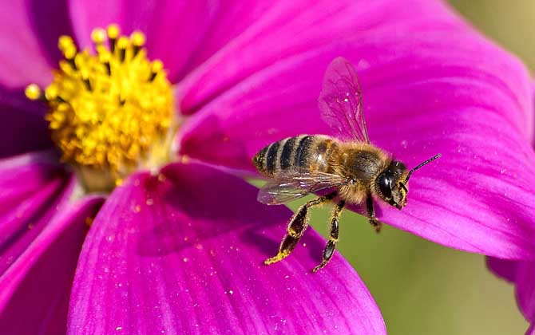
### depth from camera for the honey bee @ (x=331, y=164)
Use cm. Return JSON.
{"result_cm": 8.0}

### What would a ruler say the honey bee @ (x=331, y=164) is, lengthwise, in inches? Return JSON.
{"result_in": 0.5}

